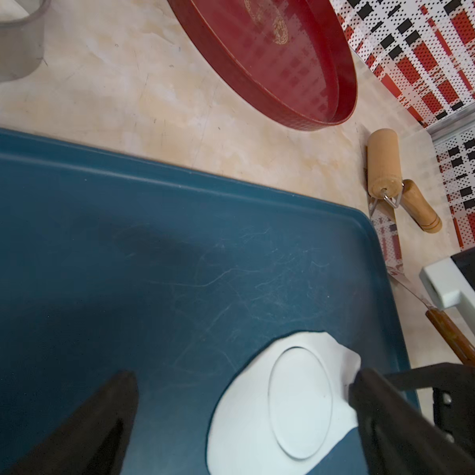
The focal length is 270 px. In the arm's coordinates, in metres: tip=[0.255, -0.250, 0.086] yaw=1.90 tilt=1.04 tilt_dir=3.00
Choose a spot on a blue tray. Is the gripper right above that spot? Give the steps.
Blue tray: pixel (54, 264)
Where the gripper would land: (168, 375)
Gap right in the image ≈ -0.062 m
Gap up in the image ≈ 0.047 m
Image right, in the arm's axes = (cos(yaw), sin(yaw)) = (cos(1.90), sin(1.90)) = (-0.323, 0.946)
Image up, in the arm's axes = (-sin(yaw), cos(yaw)) = (-0.946, -0.323)
Move = gap right · image right + gap up · image up = -0.062 · (-0.323, 0.946) + 0.047 · (-0.946, -0.323) = (-0.024, -0.074) m
New position = tip + move = (0.255, -0.250) + (-0.024, -0.074) = (0.231, -0.324) m
Distance to move = √((-0.024)² + (-0.074)²) = 0.078 m
Lined up (within 0.02 m)? 0.078 ≥ 0.02, so no
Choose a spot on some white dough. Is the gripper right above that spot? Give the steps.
White dough: pixel (284, 414)
Where the gripper would land: (168, 375)
Gap right in the image ≈ 0.082 m
Gap up in the image ≈ -0.025 m
Image right, in the arm's axes = (cos(yaw), sin(yaw)) = (cos(1.90), sin(1.90)) = (-0.323, 0.946)
Image up, in the arm's axes = (-sin(yaw), cos(yaw)) = (-0.946, -0.323)
Move = gap right · image right + gap up · image up = 0.082 · (-0.323, 0.946) + (-0.025) · (-0.946, -0.323) = (-0.003, 0.086) m
New position = tip + move = (0.255, -0.250) + (-0.003, 0.086) = (0.252, -0.164) m
Distance to move = √((-0.003)² + 0.086²) = 0.086 m
Lined up (within 0.02 m)? 0.086 ≥ 0.02, so no
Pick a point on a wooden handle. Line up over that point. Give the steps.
Wooden handle: pixel (416, 205)
Where the gripper would land: (168, 375)
Gap right in the image ≈ 0.348 m
Gap up in the image ≈ 0.199 m
Image right, in the arm's axes = (cos(yaw), sin(yaw)) = (cos(1.90), sin(1.90)) = (-0.323, 0.946)
Image up, in the arm's axes = (-sin(yaw), cos(yaw)) = (-0.946, -0.323)
Move = gap right · image right + gap up · image up = 0.348 · (-0.323, 0.946) + 0.199 · (-0.946, -0.323) = (-0.301, 0.265) m
New position = tip + move = (0.255, -0.250) + (-0.301, 0.265) = (-0.046, 0.015) m
Distance to move = √((-0.301)² + 0.265²) = 0.401 m
Lined up before moving (within 0.02 m)? 0.401 ≥ 0.02, so no
